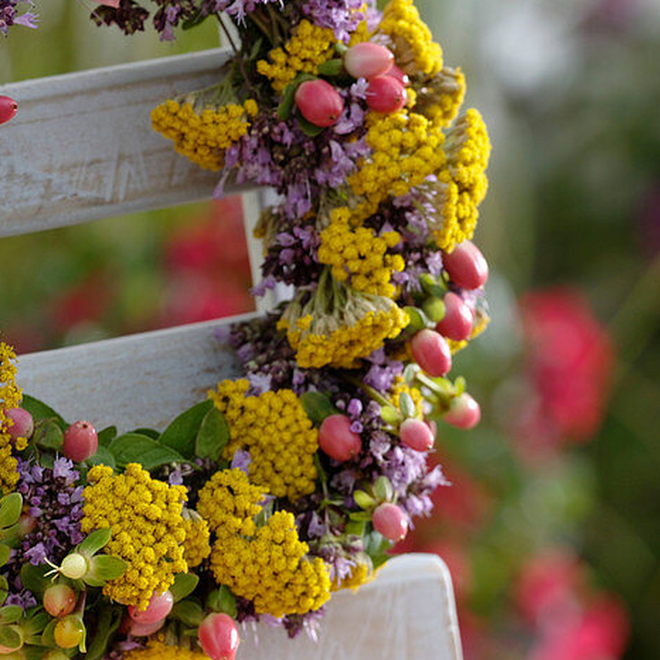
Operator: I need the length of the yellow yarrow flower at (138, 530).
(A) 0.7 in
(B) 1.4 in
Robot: (B)
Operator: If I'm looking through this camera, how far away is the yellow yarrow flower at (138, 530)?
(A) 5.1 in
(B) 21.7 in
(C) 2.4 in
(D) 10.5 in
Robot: (B)
